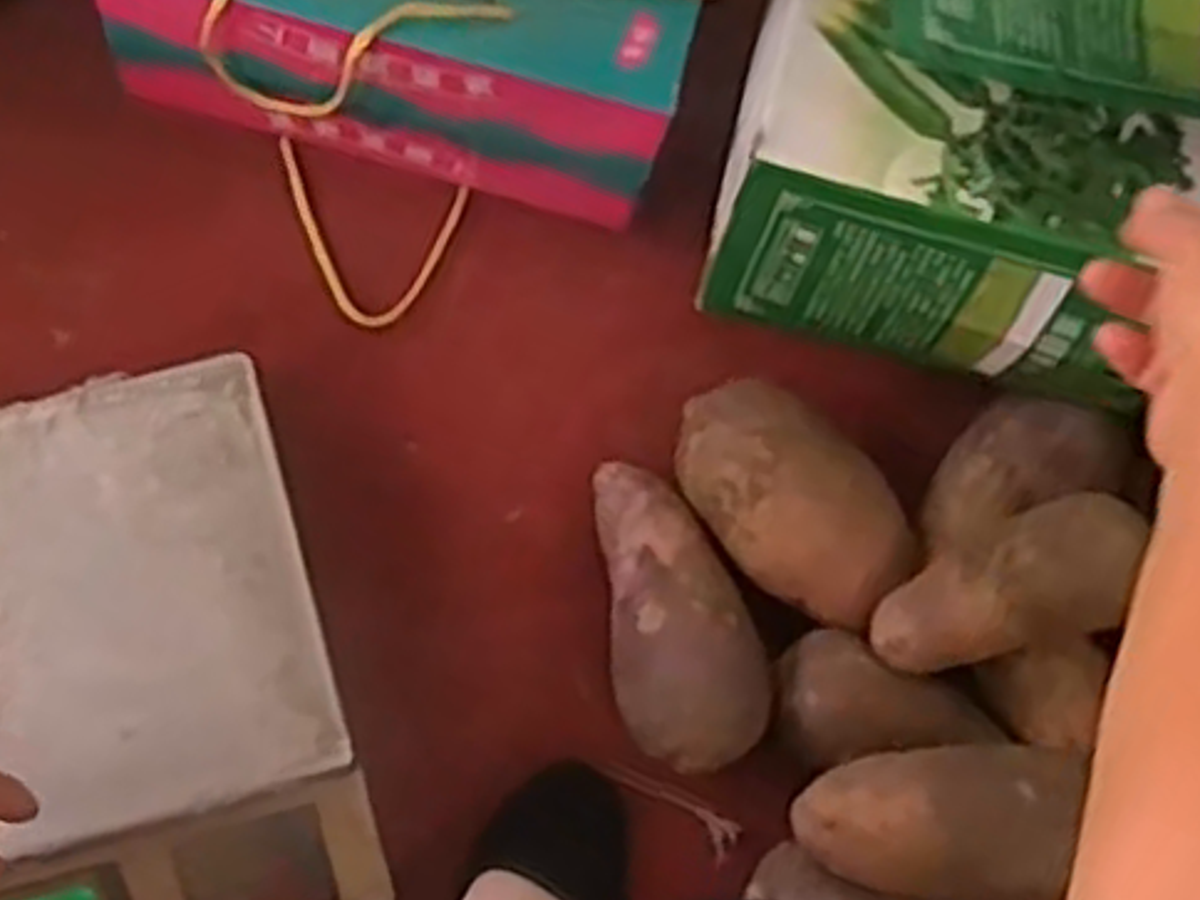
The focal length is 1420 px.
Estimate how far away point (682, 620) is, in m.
0.752
